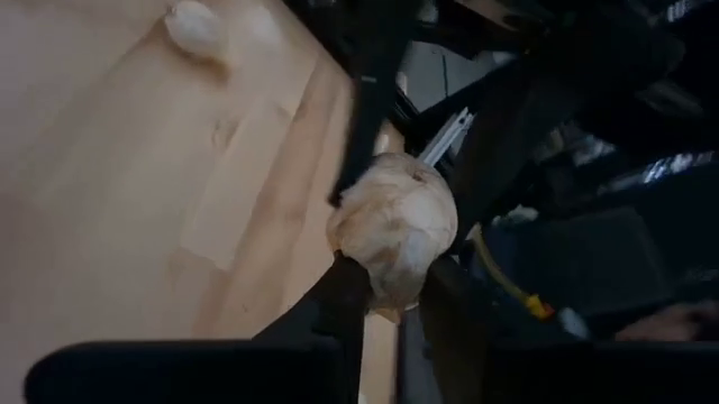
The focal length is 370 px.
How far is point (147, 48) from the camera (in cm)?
27.6
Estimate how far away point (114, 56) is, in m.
0.251
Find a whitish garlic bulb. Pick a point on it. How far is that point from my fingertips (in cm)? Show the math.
Where the fingertips would meet: pixel (396, 269), depth: about 11.0 cm
Whitish garlic bulb: pixel (393, 222), depth: about 9.7 cm
Ahead = object depth - fingertip depth = 9.7 - 11.0 = -1.3 cm
Right of the fingertips: about -0.2 cm
Down from the fingertips: about -1.5 cm
Distance = sqrt(ahead^2 + right^2 + down^2) = sqrt((-1.3)^2 + (-0.2)^2 + (-1.5)^2) = 2.0 cm
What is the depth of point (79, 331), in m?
0.182
